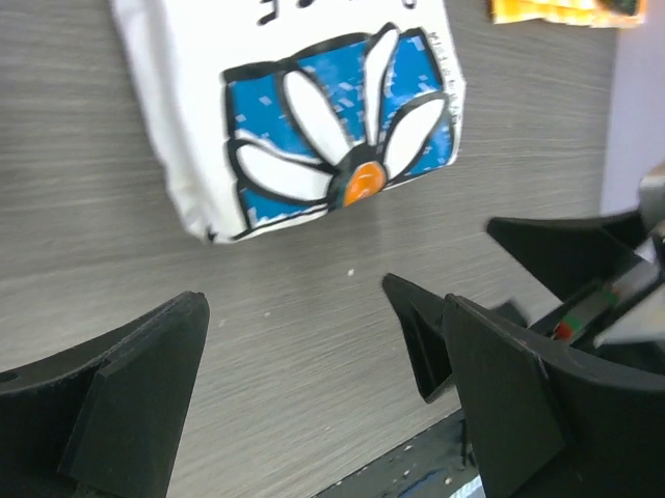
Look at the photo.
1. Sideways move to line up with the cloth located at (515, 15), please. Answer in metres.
That's 0.191 m right.
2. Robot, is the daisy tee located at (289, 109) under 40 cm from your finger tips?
Yes
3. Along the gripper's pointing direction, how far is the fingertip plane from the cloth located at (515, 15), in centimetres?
About 36.2 cm, forward only.
